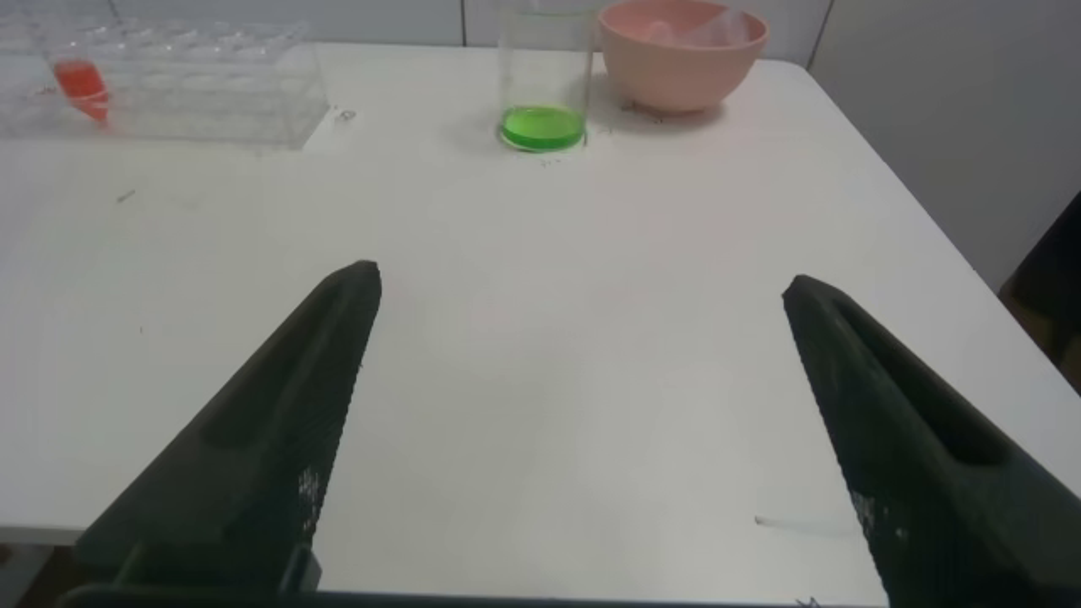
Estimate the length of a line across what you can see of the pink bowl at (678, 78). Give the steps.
True size ≈ 12.6 cm
Opposite edges: (605, 56), (757, 56)
Size in pixels = 757 - 605 = 152 px
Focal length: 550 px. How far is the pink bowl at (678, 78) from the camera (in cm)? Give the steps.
Distance = focal length × true size / size in pixels = 550 × 12.6 / 152 = 45.6 cm
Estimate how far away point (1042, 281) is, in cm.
82.6
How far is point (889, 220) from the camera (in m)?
0.396
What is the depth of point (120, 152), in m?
0.444
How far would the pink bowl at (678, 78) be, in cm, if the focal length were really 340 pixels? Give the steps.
Distance = focal length × true size / size in pixels = 340 × 12.6 / 152 = 28.2 cm
